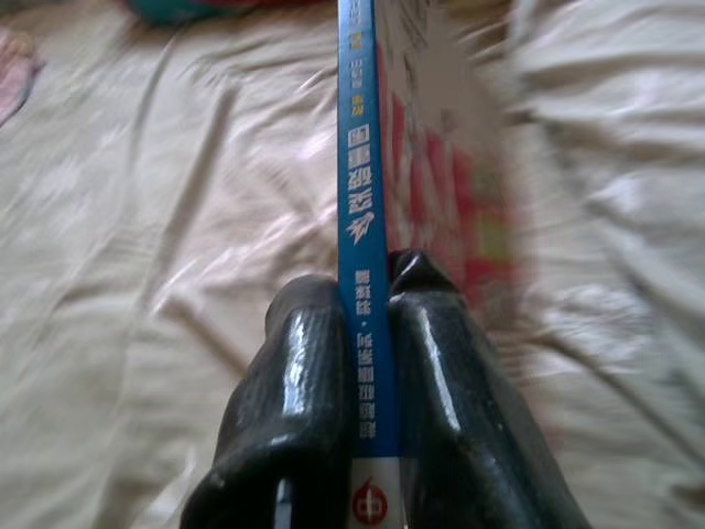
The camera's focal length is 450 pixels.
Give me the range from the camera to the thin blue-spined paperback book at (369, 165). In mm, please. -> About 93mm from the camera.
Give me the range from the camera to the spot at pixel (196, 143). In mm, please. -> About 612mm from the camera.
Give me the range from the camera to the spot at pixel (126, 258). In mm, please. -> About 486mm from the camera.
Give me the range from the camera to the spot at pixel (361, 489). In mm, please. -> About 69mm from the camera.
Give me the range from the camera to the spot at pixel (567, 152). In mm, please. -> About 387mm from the camera.
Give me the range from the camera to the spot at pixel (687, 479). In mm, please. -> About 233mm from the camera.
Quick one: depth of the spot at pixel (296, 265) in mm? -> That's 411mm.
